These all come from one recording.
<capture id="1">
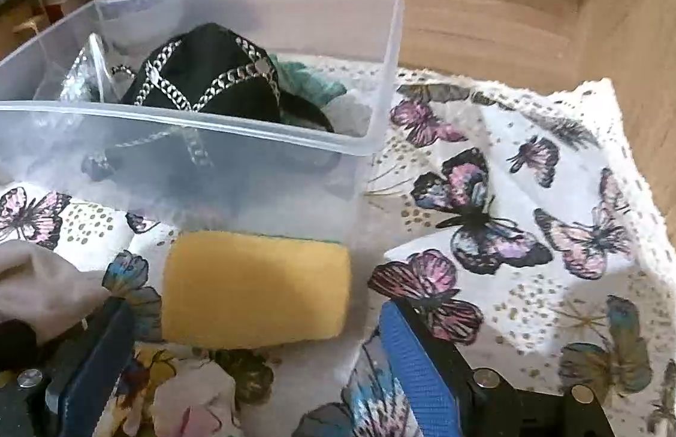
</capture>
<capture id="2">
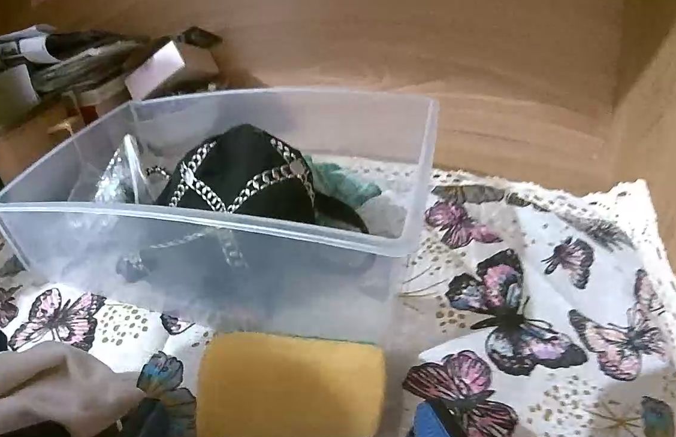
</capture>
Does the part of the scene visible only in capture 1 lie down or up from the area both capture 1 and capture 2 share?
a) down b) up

a

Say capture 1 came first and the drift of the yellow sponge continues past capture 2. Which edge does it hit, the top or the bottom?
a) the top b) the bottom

b

